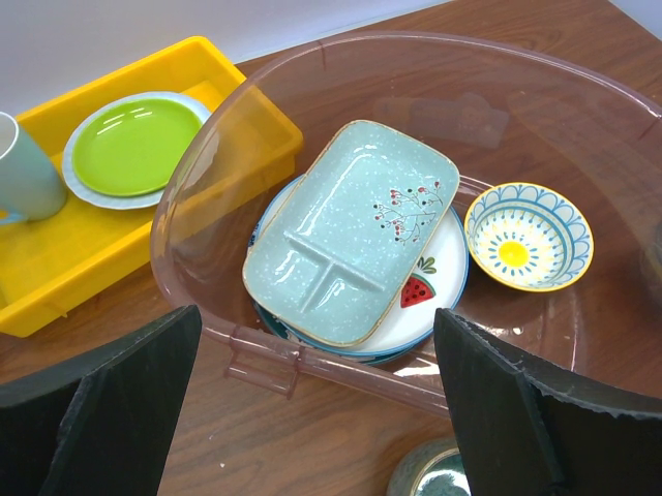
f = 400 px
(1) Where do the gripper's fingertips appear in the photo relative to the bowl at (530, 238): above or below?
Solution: below
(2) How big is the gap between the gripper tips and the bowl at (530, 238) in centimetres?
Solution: approximately 36.5 centimetres
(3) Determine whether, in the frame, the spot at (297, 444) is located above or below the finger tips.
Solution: below
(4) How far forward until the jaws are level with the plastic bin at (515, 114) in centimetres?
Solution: approximately 29.5 centimetres
